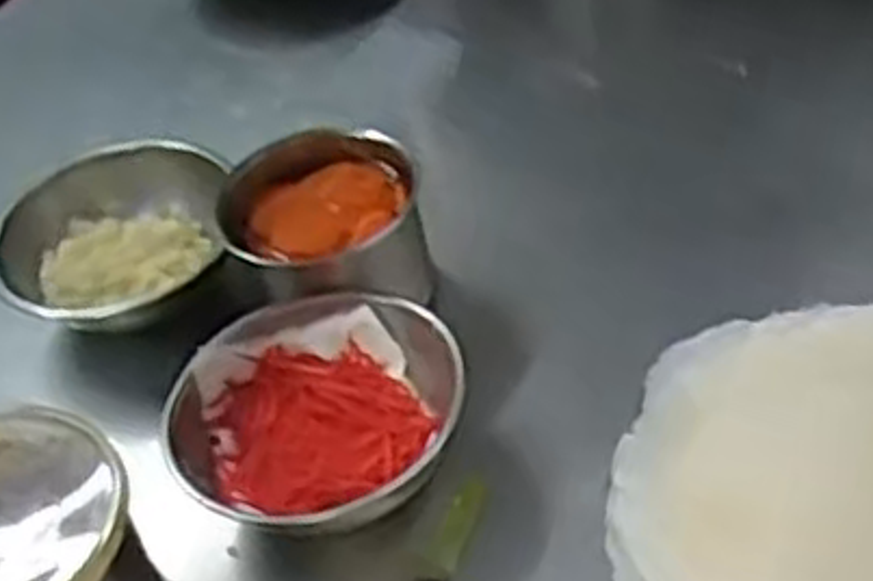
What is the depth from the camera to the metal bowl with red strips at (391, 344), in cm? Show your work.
Opposite edges: (162, 411), (463, 411)
Real size parallel to the image plane ≈ 16.6 cm
Size in pixels = 463 - 162 = 301 px
Focal length ≈ 1330 px
Distance from the camera = focal length × real size / size in pixels = 1330 × 16.6 / 301 = 73.3 cm
